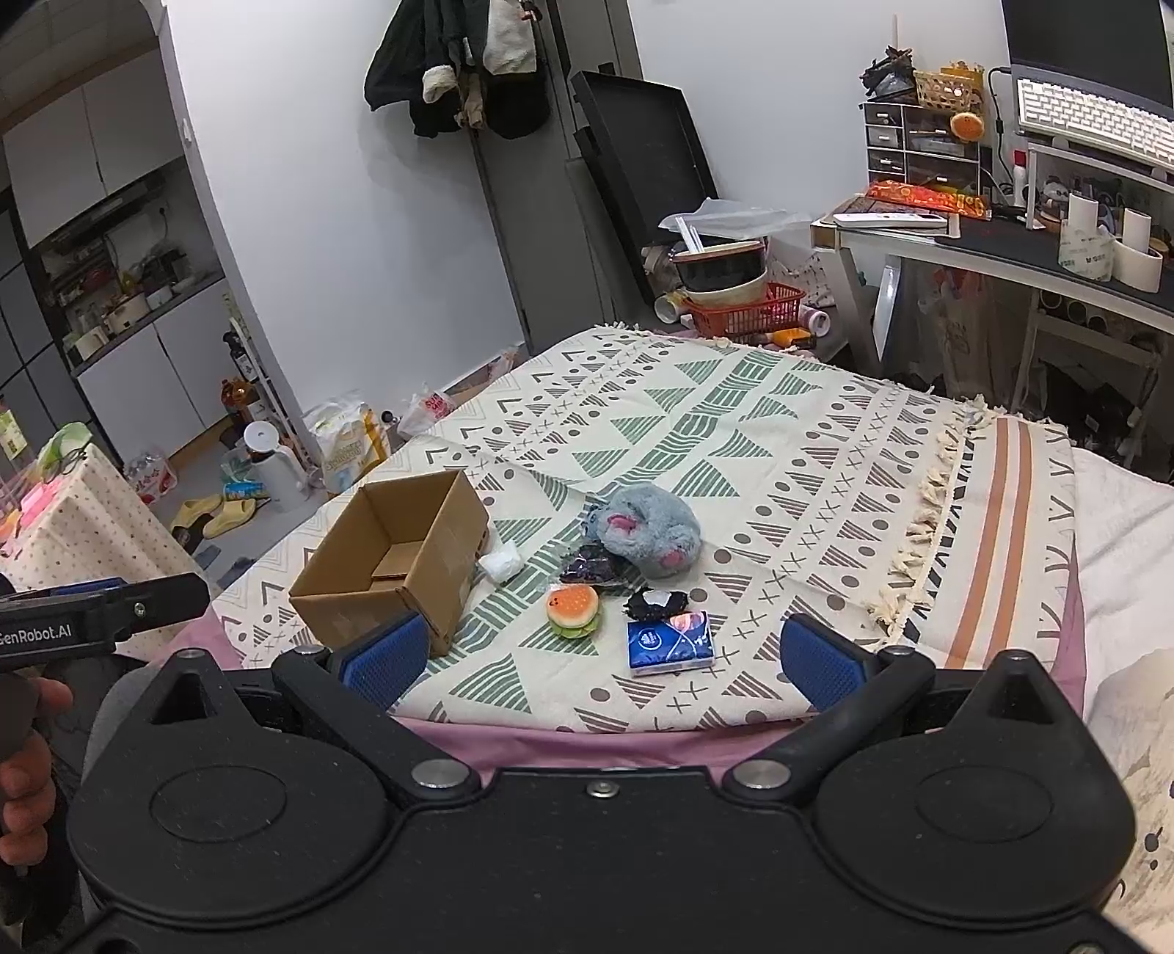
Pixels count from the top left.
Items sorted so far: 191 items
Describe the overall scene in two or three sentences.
A black gripper with blue pads faces a bed covered by a patterned cloth in a cluttered room. On the cloth are a brown box, a fluffy grey-blue plush item, a toy burger, a blue packet and a few small dark and white items. A desk with a keyboard stands at the right, coats hang on the back wall, and a kitchen area is visible at the left.
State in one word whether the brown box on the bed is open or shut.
Open
Compute the real length of the blue tissue pack at column 670, row 644. Roughly is fine. Say it as you would aloud.
three inches
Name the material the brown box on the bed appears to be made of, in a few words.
Brown corrugated cardboard
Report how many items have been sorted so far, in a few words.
191 items
